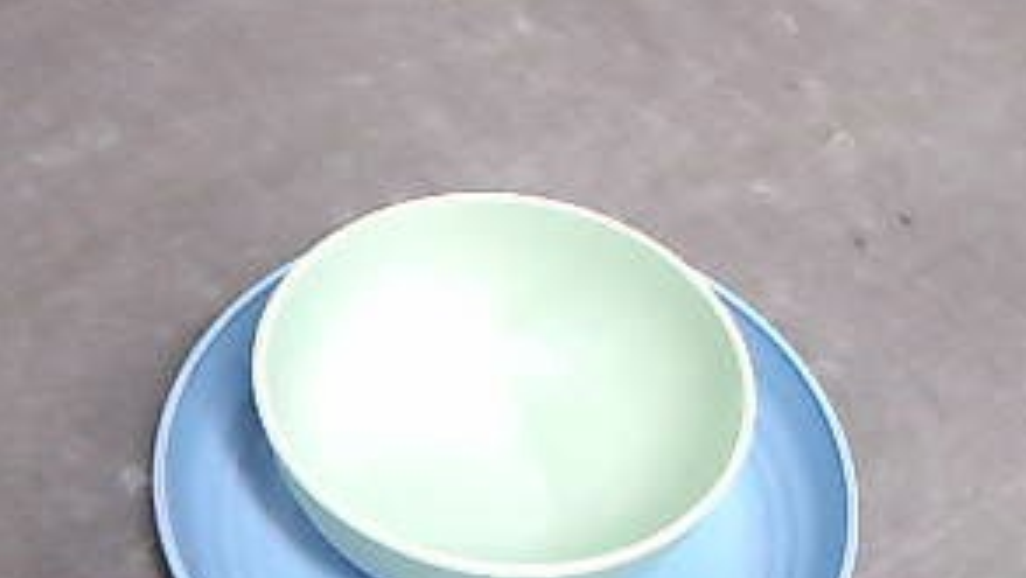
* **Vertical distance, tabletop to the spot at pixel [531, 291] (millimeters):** 30
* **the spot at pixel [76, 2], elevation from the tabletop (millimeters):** 0
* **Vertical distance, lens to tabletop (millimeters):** 387
